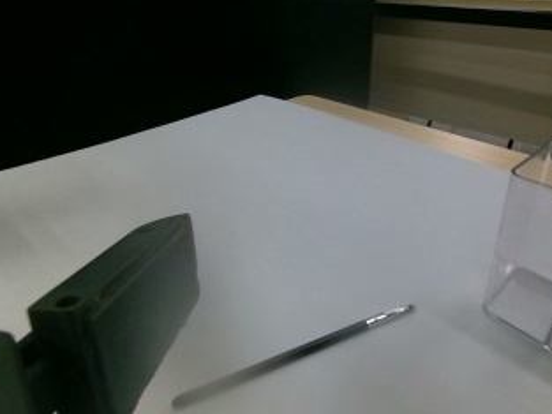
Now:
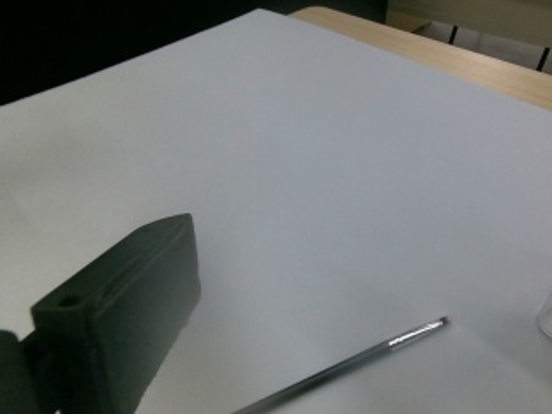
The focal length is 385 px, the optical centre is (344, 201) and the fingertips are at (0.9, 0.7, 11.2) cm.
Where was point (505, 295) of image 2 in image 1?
[457, 289]
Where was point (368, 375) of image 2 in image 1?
[349, 346]
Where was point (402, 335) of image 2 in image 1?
[377, 316]
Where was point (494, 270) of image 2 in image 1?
[449, 273]
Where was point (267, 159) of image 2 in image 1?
[263, 198]
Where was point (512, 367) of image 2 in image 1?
[463, 337]
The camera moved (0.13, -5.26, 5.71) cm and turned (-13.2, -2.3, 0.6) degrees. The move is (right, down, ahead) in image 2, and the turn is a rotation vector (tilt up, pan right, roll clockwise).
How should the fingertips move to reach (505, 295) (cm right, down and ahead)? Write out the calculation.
Match in image 1: (457, 289)
Lens distortion: small
Corrected for the turn = (457, 289) rotated by (13.2, 2.3, -0.6) degrees = (471, 198)
Shift in y = 198 - 295 = -97 px
Pixels from centre = 198 - 201 = -3 px
Depth = (focal length * move down - pixels from centre * move ahead) / shift = (385 * (-5.26) - (-3) * 5.71) / (-97) = (-2025.1 - (-17.13)) / (-97) = -2007.97 / (-97) = 20.7 cm
Right of the camera = (x - centre x) * depth / focal length = (505 - 344) * 20.7 / 385 = 8.7 cm
Down from the camera = (y - centre y) * depth / focal length = (295 - 201) * 20.7 / 385 = 5.1 cm
From the fingertips = (right, down, depth) - fingertips = (8.7, 5.1, 20.7) - (0.9, 0.7, 11.2) = (7.8, 4.4, 9.5) cm
Between the fingers? no
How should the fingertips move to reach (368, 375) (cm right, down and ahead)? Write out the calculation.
Match in image 1: (349, 346)
Lens distortion: small
Corrected for the turn = (349, 346) rotated by (13.2, 2.3, -0.6) degrees = (365, 251)
Shift in y = 251 - 375 = -124 px
Pixels from centre = 251 - 201 = 50 px
Depth = (focal length * move down - pixels from centre * move ahead) / shift = (385 * (-5.26) - 50 * 5.71) / (-124) = (-2025.1 - 285.5) / (-124) = -2310.6 / (-124) = 18.6 cm
Right of the camera = (x - centre x) * depth / focal length = (368 - 344) * 18.6 / 385 = 1.2 cm
Down from the camera = (y - centre y) * depth / focal length = (375 - 201) * 18.6 / 385 = 8.4 cm
From the fingertips = (right, down, depth) - fingertips = (1.2, 8.4, 18.6) - (0.9, 0.7, 11.2) = (0.3, 7.7, 7.4) cm
Between the fingers? no
